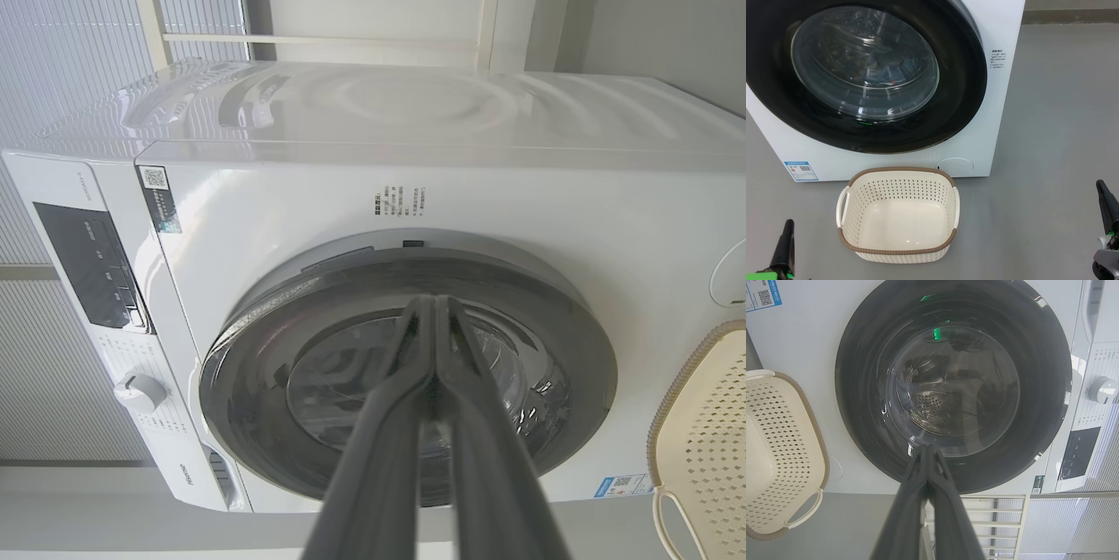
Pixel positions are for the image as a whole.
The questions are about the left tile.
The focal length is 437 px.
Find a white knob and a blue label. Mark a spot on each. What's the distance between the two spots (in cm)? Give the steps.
White knob: at (138, 392), depth ≈ 52.2 cm
Blue label: at (624, 484), depth ≈ 71.7 cm
Offset across the image ≈ 70.9 cm
Depth offset = 71.7 - 52.2 = 19.5 cm
Distance = sqrt(offset across the image^2 + depth offset^2) = sqrt(70.9^2 + 19.5^2) = 73.5 cm
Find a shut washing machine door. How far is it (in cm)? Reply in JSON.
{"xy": [270, 381], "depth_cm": 51.5}
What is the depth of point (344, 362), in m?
0.540
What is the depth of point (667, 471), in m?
0.573
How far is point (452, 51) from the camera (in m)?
1.199
